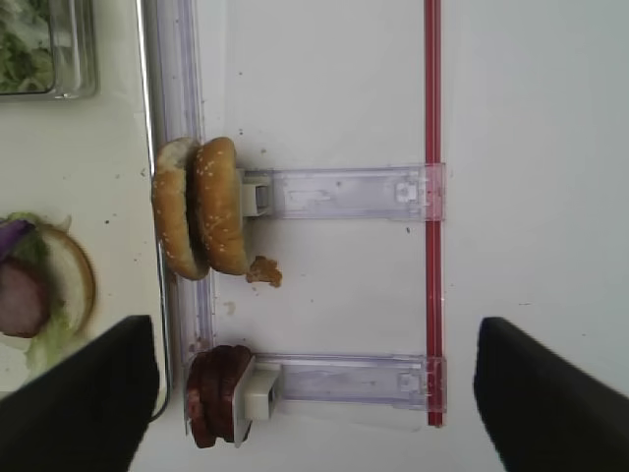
Input: Question for the scene: gripper goes 9 cm ahead in its facing direction — is the meat patty at pixel [25, 297] still beyond it?
Output: Yes
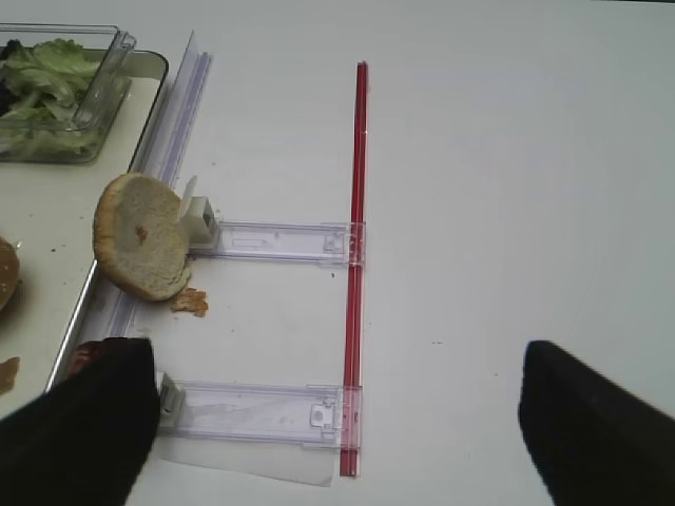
Input: Question for the scene: gripper goes 20 cm ahead in its facing direction — is the tray at pixel [47, 200] still beyond it?
Output: Yes
